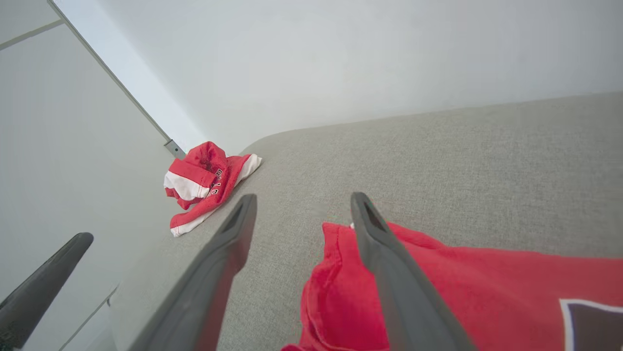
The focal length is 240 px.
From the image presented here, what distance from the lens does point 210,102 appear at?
2.929 ft

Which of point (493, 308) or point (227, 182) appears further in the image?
point (227, 182)

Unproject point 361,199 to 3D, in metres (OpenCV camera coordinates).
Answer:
(0.022, 0.003, 0.106)

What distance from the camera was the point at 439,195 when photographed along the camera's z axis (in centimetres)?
22.0

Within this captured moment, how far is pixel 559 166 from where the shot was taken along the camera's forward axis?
0.188m

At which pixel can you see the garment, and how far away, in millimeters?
(486,293), 131 millimeters

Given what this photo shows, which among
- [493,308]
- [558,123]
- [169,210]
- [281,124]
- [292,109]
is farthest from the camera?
[169,210]

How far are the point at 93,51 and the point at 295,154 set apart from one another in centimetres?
98.2

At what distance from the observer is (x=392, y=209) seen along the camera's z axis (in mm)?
232

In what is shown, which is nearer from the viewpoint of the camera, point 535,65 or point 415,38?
point 535,65

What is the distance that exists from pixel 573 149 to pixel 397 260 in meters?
0.238

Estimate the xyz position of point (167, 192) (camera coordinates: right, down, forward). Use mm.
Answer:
(-273, -2, 447)

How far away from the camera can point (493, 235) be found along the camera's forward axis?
0.173 meters

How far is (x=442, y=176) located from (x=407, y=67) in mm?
326

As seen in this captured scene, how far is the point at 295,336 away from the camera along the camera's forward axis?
7.54 inches

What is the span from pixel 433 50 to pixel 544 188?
1.140ft

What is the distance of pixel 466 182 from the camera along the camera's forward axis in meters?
0.217

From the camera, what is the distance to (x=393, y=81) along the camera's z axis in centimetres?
49.0
